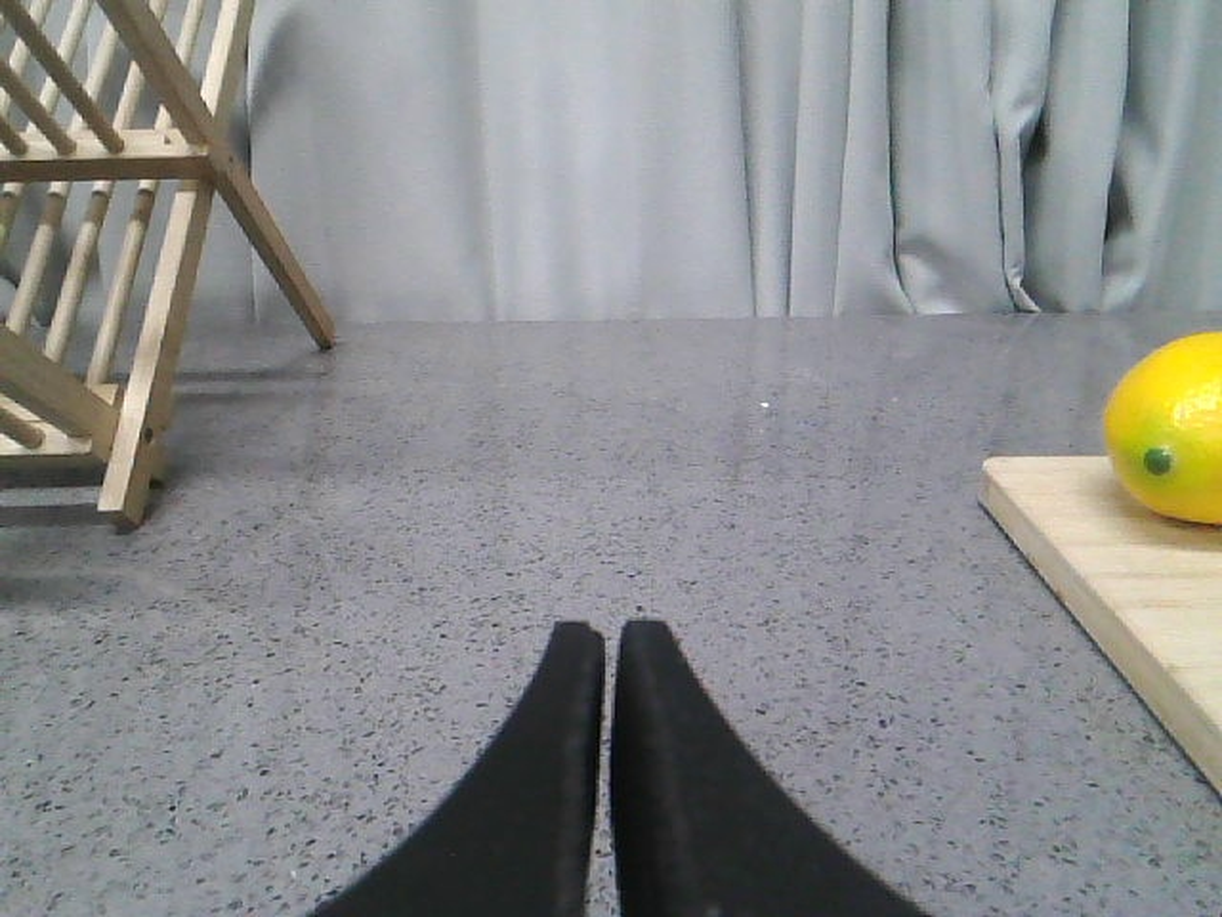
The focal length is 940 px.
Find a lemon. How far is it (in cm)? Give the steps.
Position in the image: (1171, 428)
Edges: (1162, 346), (1162, 514)
Size in the image = 514 - 346 = 168 px
Actual size: about 5.8 cm
Depth = focal length * actual size / size in the image = 940 * 5.8 / 168 = 32.5 cm
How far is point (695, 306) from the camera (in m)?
0.710
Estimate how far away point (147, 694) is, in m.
0.285
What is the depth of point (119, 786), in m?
0.248
